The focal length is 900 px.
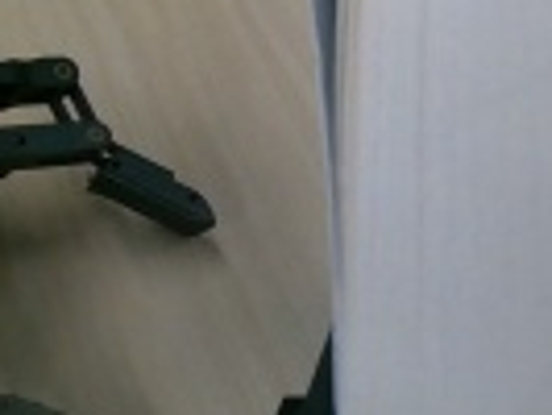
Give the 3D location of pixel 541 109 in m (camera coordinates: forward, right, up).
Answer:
(0.075, 0.022, 0.008)

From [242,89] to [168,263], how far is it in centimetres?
7.6

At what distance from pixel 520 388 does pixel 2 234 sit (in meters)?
0.318

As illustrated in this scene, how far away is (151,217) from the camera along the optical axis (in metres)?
0.333

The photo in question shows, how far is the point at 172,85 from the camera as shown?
1.230ft

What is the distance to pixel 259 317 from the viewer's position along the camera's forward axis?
12.53 inches

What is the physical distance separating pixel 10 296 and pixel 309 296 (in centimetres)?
11.0

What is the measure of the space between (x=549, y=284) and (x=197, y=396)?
25.4cm

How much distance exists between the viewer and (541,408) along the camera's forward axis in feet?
0.213

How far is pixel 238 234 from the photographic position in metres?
0.336

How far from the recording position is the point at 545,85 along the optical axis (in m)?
0.076

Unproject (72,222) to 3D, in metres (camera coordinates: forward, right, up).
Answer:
(0.356, -0.072, -0.006)

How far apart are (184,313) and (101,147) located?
0.204ft

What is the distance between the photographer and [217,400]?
308 millimetres

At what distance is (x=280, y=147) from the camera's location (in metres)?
0.349

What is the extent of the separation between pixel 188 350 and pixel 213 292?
22mm

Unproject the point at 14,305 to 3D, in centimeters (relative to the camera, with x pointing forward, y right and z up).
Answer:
(34.6, -9.1, -3.6)

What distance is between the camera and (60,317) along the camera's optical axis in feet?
1.113
